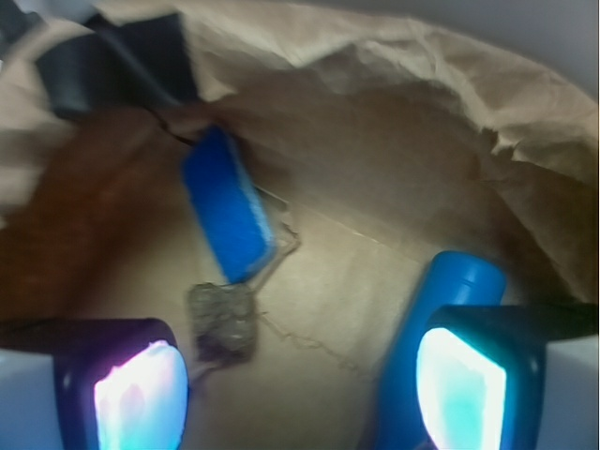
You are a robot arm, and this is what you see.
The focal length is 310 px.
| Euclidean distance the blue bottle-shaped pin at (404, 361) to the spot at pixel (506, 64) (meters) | 0.113 |
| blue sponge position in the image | (229, 203) |
